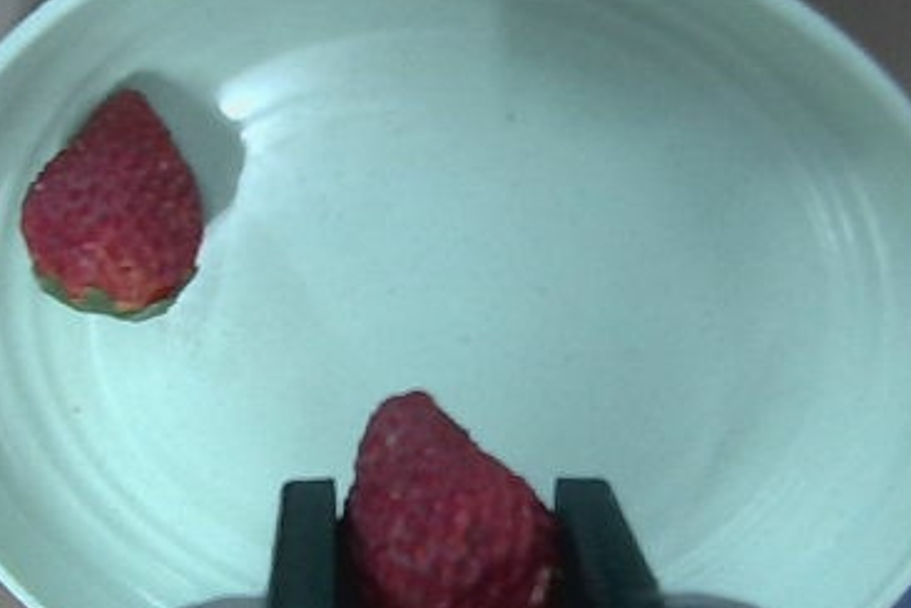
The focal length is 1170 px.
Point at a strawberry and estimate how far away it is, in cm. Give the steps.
Location: (110, 215)
Edges: (49, 289), (180, 158)
Span in pixels = √((180 - 49)² + (289 - 158)²) = 185 px
True span ≈ 3.1 cm
Depth = focal length · true span / span in pixels = 1170 · 3.1 / 185 = 19.6 cm
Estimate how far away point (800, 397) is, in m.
0.221
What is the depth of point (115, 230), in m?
0.190
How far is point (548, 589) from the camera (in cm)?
13.8
